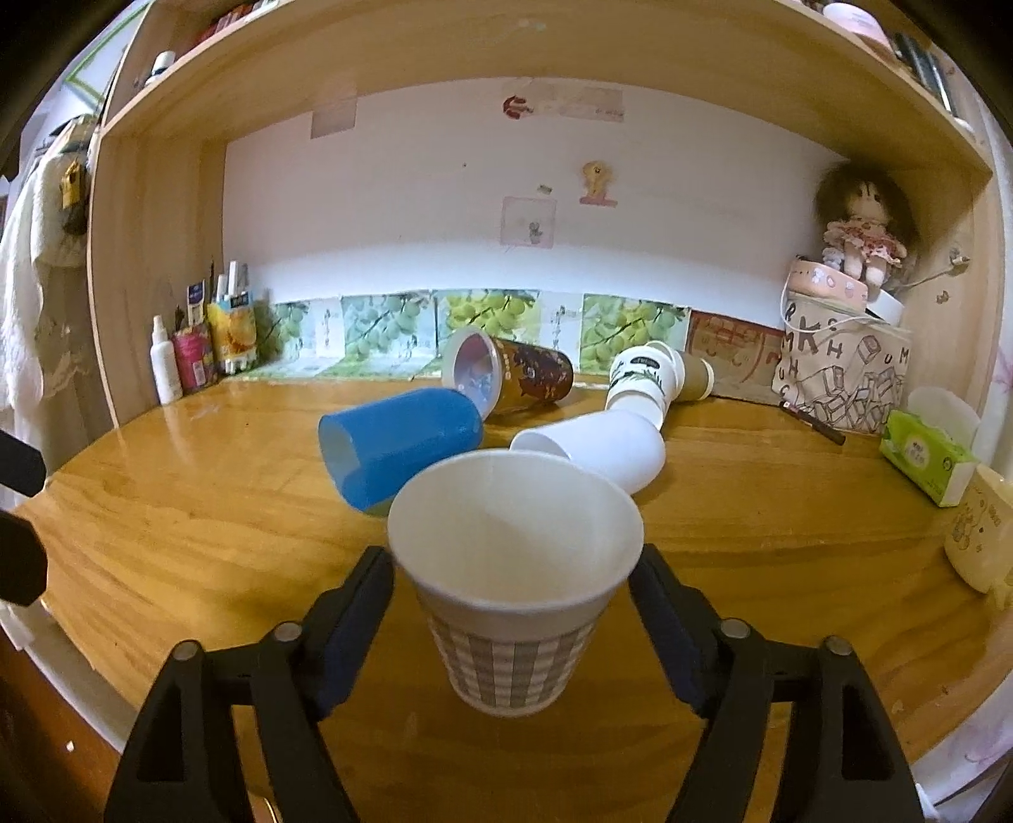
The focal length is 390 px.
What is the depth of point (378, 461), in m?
0.220
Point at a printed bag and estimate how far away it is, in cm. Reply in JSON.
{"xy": [842, 367], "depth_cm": 35.9}
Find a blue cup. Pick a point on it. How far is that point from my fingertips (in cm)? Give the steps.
Where the fingertips would meet: at (516, 554), depth ≈ 12.9 cm
Blue cup: at (374, 447), depth ≈ 22.0 cm
Ahead = object depth − fingertip depth = 22.0 − 12.9 = 9.1 cm
Right of the fingertips ≈ -8.2 cm
Down from the fingertips ≈ -3.6 cm
Distance = √(ahead² + right² + down²) = √(9.1² + (-8.2)² + (-3.6)²) = 12.8 cm
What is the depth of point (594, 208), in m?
0.449
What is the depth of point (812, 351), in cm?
39.3
